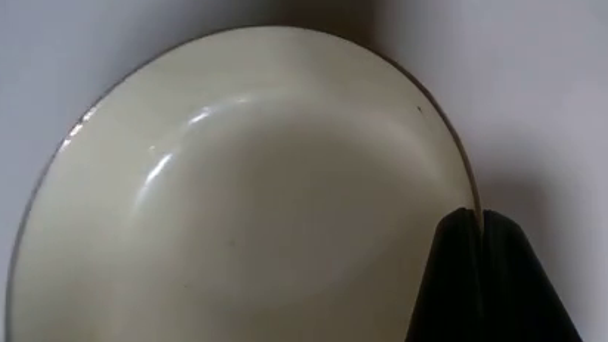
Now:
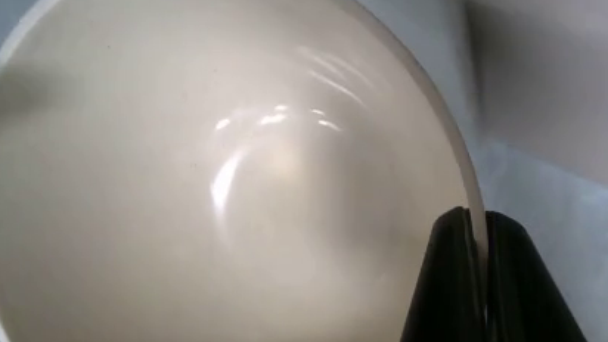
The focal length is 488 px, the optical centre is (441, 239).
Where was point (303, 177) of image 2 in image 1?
out of view
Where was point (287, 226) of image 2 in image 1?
out of view
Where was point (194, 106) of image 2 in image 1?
out of view
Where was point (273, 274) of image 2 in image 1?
out of view
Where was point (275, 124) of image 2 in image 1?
out of view
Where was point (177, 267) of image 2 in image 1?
out of view
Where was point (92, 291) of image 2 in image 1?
out of view
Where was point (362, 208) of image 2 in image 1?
out of view
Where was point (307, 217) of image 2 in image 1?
out of view
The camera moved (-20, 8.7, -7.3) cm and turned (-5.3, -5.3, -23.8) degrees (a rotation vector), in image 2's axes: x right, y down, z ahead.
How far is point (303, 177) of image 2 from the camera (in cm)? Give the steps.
Same point in image 1: out of view, so can't triangulate
Depth ≈ 18.5 cm
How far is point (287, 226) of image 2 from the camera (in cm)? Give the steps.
Same point in image 1: out of view, so can't triangulate
Depth ≈ 19.0 cm
